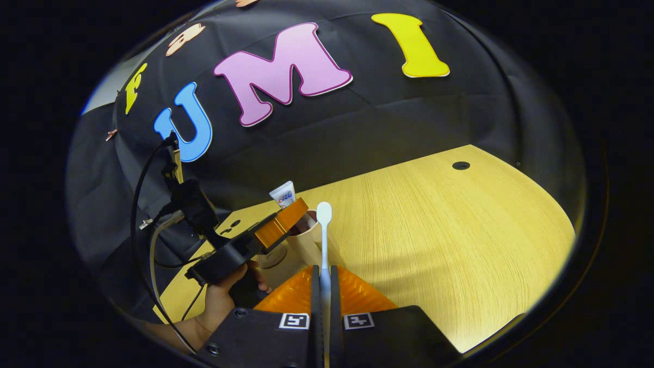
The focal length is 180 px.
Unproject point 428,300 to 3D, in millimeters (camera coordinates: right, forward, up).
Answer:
(129, 142, -161)

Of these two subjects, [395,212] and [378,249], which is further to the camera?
[395,212]

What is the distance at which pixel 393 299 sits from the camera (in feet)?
0.555

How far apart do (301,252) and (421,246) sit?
0.193 metres

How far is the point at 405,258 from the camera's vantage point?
227 millimetres

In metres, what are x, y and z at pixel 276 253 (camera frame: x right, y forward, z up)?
(-0.117, 0.365, -0.183)

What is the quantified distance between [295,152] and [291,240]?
36.3 cm

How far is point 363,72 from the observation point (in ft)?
1.226

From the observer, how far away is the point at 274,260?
344mm

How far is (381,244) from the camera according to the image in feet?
0.908

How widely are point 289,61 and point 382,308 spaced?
1.835 feet

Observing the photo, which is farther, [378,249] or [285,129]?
[285,129]

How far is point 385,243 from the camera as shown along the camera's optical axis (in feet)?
0.901

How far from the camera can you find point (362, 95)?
416 mm

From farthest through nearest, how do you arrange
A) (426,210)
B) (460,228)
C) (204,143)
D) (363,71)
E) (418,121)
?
(204,143) → (418,121) → (363,71) → (426,210) → (460,228)

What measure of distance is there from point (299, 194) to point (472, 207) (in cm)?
54.8

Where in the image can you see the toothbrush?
(324,235)

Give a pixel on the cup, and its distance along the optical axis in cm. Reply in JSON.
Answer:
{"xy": [301, 246], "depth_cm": 25.4}

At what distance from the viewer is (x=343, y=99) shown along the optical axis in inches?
16.84
